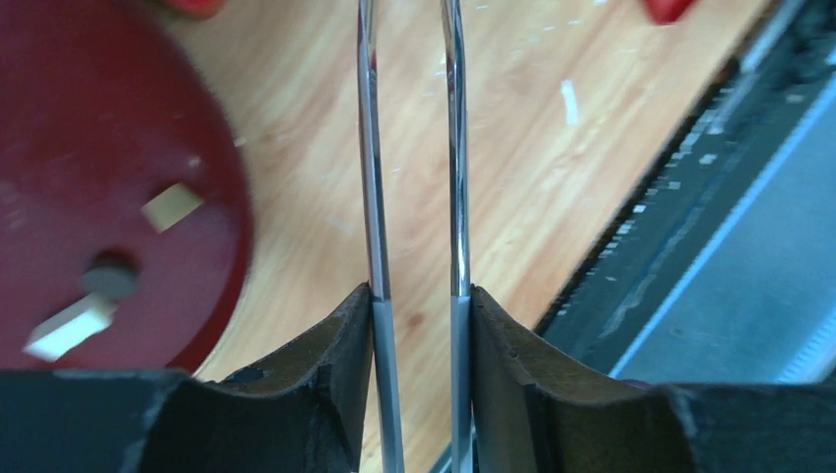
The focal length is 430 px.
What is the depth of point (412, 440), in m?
0.396
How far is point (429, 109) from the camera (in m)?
0.288
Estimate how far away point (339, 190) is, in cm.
28.5
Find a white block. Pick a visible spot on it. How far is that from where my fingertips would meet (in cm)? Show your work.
Where the fingertips would meet: pixel (421, 290), depth ≈ 14.9 cm
White block: pixel (85, 317), depth ≈ 23.4 cm
Ahead = object depth - fingertip depth = 23.4 - 14.9 = 8.5 cm
Right of the fingertips ≈ -18.8 cm
Down from the fingertips ≈ 2.5 cm
Distance = √(ahead² + right² + down²) = √(8.5² + (-18.8)² + 2.5²) = 20.8 cm
